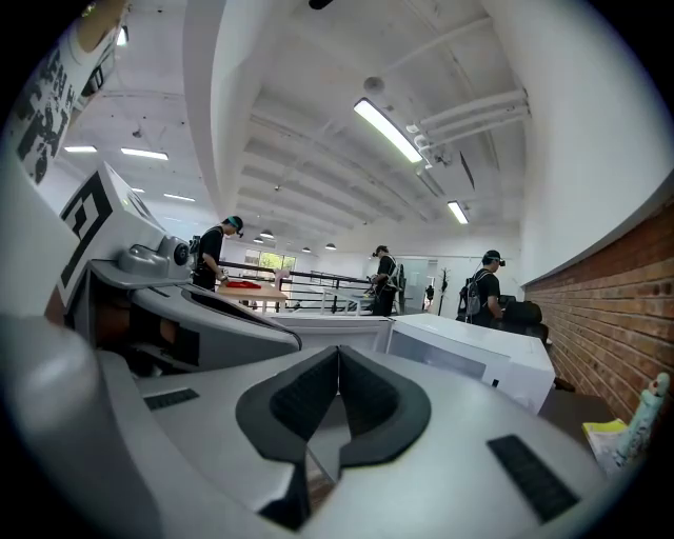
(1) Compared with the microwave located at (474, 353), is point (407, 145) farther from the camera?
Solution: yep
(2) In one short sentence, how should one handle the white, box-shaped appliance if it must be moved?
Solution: It should be lifted from beneath with a firm grip on both sides and kept level.
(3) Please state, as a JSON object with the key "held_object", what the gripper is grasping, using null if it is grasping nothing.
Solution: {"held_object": null}
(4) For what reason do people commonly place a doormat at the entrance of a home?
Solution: A doormat allows people to wipe dirt and moisture from their shoes before entering.
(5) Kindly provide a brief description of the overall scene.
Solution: The photograph shows a bright indoor workspace with a white ceiling, overhead lights and a brick wall on the right, seen through a wide-angle lens. Black gripper jaws occupy the foreground, with a white, box-shaped appliance beyond them. Three people in dark clothing and headgear stand farther back, near tables and railings.
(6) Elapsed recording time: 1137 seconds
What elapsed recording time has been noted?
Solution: The noted elapsed recording time is 1137 seconds.
